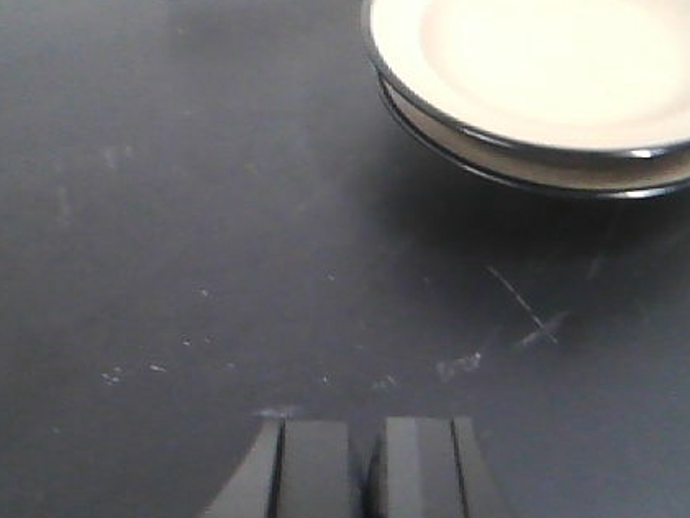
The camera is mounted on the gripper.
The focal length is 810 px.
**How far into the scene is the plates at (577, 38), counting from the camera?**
47.3 centimeters

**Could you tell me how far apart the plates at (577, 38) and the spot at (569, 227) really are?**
11.6 centimeters

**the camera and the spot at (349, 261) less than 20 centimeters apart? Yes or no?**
no

